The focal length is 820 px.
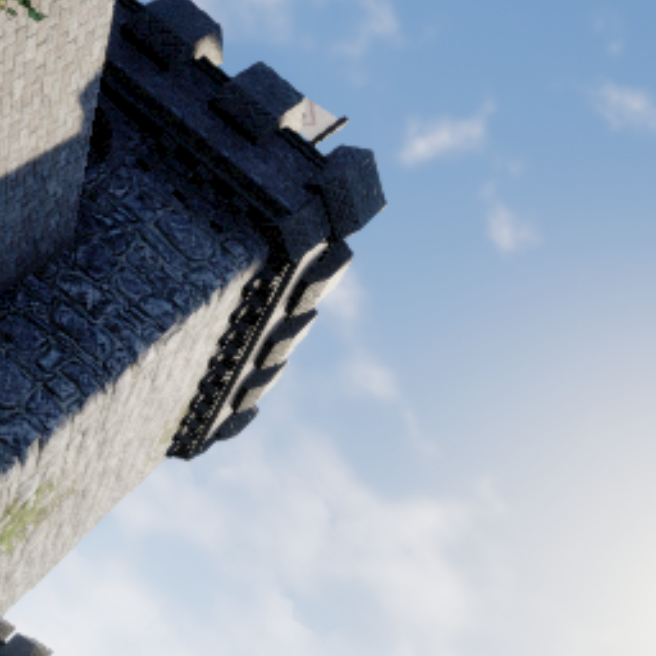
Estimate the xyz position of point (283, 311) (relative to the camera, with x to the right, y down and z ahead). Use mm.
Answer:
(-1168, -275, 21126)

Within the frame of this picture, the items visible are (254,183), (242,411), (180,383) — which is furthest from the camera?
(242,411)

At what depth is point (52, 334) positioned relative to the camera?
14540mm

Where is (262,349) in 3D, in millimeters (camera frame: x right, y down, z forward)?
(-1791, 736, 22239)

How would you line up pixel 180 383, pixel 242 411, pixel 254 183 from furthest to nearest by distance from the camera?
pixel 242 411, pixel 180 383, pixel 254 183

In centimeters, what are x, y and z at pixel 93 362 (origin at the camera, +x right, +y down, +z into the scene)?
(-417, 70, 1452)

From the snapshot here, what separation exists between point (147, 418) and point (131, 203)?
494 centimetres

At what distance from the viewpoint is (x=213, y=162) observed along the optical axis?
1793 cm

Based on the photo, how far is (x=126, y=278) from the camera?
15.8 m

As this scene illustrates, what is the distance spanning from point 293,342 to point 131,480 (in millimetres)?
5919

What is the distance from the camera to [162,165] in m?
17.9

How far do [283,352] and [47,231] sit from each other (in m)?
9.16

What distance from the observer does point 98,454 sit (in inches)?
676

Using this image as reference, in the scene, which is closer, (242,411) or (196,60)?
(196,60)

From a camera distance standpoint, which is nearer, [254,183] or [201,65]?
[254,183]

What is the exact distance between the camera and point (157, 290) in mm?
15942

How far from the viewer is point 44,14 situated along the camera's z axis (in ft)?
35.6

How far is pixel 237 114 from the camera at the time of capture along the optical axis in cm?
1846

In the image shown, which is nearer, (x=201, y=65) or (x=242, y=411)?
(x=201, y=65)

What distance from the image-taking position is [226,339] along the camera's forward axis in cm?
1938

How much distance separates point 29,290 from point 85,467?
4.17m

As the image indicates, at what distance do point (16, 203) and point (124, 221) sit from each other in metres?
3.57

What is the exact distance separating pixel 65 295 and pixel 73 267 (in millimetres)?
674
